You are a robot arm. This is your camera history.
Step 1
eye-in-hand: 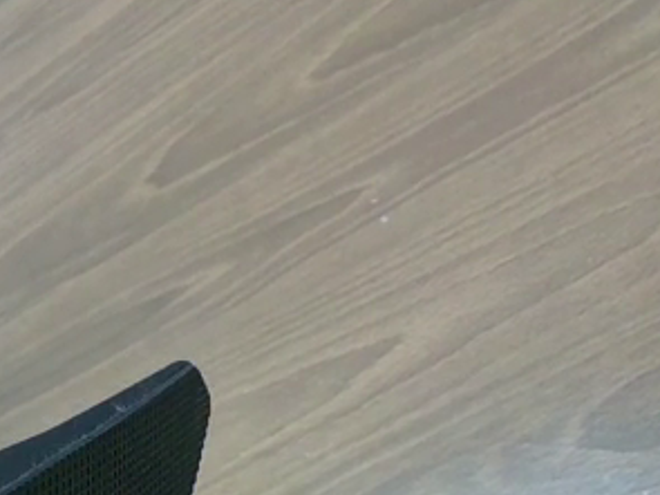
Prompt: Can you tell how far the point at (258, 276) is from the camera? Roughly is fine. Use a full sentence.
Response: The distance from the camera to the point at (258, 276) is 410 mm.

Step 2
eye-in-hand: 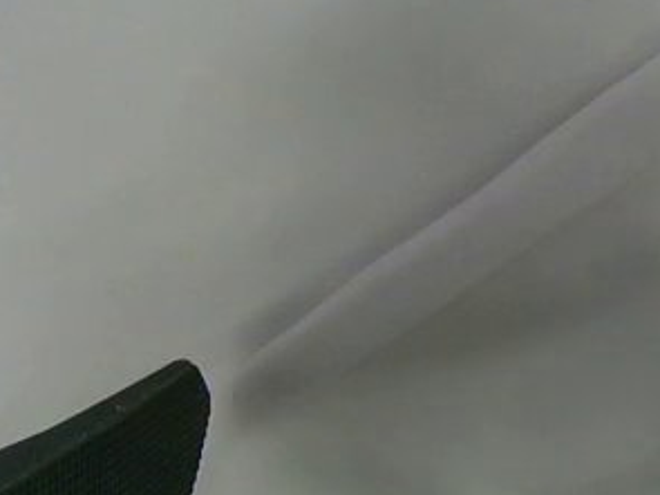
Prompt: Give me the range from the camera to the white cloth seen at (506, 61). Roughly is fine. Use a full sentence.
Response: Along the camera's viewing axis, the white cloth seen at (506, 61) is 146 mm out.

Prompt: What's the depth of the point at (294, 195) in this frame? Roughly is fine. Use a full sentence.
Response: The camera is separated from the point at (294, 195) by 164 mm.

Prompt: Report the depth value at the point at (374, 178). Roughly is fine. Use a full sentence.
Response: From where the picture was taken, the point at (374, 178) is about 159 mm away.

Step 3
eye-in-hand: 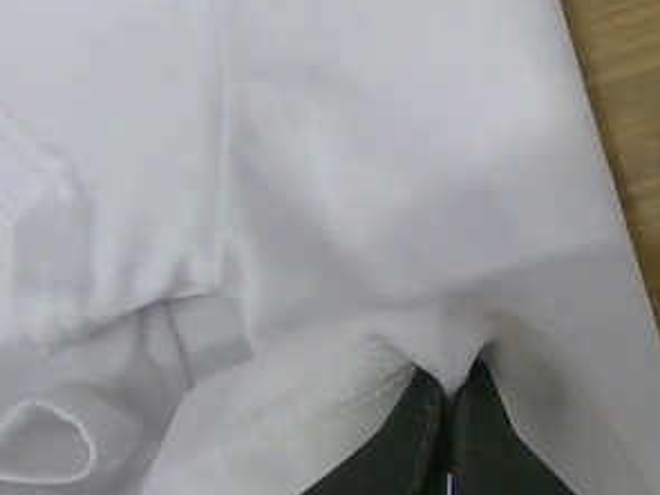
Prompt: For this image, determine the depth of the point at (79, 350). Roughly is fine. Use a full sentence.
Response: The point at (79, 350) has a depth from the camera of 260 mm.

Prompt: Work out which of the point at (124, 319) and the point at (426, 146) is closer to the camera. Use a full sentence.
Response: Between the point at (124, 319) and the point at (426, 146), the lens is nearest to the point at (426, 146).

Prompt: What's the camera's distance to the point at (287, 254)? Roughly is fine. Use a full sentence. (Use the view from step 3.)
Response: The point at (287, 254) sits 230 mm from the camera.

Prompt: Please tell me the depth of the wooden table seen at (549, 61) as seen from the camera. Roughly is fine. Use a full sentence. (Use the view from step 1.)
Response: The distance from the camera to the wooden table seen at (549, 61) is 349 mm.

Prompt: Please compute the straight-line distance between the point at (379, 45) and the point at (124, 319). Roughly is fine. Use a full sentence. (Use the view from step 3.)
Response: A string stretched from the point at (379, 45) to the point at (124, 319) would measure 103 mm.

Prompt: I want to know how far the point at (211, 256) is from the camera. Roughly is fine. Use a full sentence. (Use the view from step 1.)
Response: In camera coordinates, the point at (211, 256) has a depth of 432 mm.

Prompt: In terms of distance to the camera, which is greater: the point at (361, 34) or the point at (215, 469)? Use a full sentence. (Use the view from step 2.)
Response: Between the point at (361, 34) and the point at (215, 469), the greater distance from the camera belongs to the point at (215, 469).

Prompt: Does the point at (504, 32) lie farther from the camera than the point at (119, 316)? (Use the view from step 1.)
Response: No.

